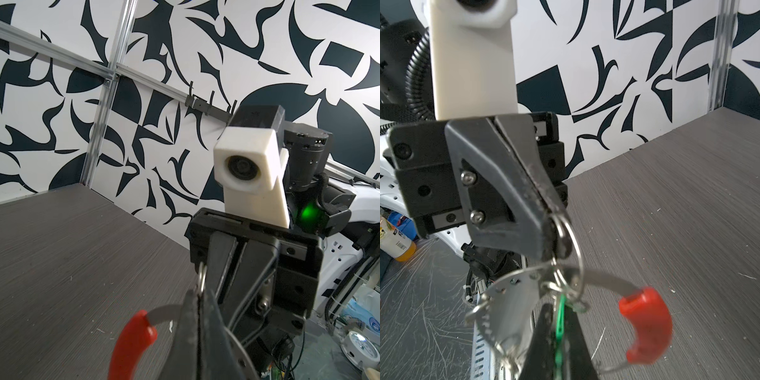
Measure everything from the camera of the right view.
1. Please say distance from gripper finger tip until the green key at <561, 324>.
Roughly 0.016 metres.
